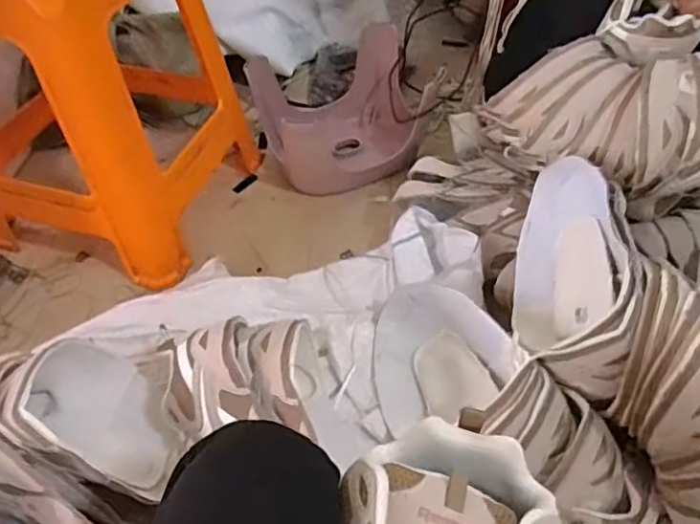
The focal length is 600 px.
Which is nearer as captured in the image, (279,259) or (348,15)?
(279,259)

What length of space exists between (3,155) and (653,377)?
105.5 cm

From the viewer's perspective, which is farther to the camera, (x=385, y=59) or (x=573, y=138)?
(x=385, y=59)

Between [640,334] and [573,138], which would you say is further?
[573,138]

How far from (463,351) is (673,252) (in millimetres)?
287

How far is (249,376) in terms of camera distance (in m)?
0.613

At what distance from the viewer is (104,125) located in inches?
31.94

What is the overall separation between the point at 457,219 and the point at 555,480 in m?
0.419

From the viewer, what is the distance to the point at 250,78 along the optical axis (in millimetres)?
1085

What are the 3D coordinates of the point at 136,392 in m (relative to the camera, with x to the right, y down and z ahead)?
(-0.249, 0.152, 0.701)

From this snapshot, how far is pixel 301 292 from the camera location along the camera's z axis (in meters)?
0.879

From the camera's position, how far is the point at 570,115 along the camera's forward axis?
28.78 inches

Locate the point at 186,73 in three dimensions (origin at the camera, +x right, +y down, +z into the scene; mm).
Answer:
(-330, -381, 1212)

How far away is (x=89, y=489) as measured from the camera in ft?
1.849

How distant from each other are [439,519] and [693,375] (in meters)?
0.321

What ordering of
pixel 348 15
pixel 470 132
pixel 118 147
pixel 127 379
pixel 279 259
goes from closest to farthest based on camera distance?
pixel 127 379, pixel 118 147, pixel 470 132, pixel 279 259, pixel 348 15

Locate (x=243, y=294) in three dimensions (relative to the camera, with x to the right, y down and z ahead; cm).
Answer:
(-14.8, 4.5, 83.8)

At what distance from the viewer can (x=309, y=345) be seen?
78.1 cm

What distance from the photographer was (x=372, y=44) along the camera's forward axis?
1.173 m

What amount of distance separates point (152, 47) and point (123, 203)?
461 millimetres

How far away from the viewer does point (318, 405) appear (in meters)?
0.749

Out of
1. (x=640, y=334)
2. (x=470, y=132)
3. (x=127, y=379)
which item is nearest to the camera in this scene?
(x=640, y=334)

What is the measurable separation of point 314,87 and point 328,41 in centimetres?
12.2
